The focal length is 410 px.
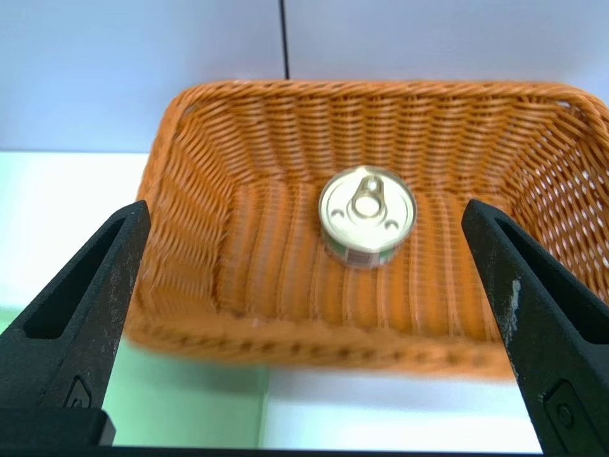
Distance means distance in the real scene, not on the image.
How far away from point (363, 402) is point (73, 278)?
237 millimetres

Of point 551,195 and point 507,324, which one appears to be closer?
point 507,324

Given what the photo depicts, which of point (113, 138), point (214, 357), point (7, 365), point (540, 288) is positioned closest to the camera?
point (7, 365)

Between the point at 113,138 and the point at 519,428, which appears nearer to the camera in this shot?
the point at 519,428

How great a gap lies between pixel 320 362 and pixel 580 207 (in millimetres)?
196

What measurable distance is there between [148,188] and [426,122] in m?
0.20

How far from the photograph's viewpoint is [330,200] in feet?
0.98

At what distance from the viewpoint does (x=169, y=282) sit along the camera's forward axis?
258mm

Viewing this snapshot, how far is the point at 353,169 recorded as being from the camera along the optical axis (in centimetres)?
31.0

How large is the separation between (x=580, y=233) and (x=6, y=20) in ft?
1.35

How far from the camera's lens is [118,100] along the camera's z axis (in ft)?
1.10

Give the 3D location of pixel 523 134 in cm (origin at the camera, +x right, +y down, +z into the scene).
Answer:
(15.7, -6.8, 31.0)

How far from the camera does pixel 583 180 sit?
27.4 cm

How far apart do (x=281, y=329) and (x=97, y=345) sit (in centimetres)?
14.1

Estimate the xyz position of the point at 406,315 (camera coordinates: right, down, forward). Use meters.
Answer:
(0.071, 0.062, 0.298)

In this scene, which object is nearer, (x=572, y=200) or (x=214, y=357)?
(x=214, y=357)

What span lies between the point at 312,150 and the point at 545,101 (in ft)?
0.55

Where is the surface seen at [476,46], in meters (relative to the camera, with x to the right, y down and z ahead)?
(0.113, -0.121, 0.283)

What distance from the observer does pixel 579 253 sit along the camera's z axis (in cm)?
26.8

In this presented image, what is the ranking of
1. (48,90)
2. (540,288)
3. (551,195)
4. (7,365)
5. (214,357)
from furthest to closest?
(48,90), (551,195), (214,357), (540,288), (7,365)

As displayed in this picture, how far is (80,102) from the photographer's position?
13.36 inches

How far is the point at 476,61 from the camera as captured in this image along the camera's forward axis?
292 mm

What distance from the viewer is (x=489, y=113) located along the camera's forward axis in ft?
1.00
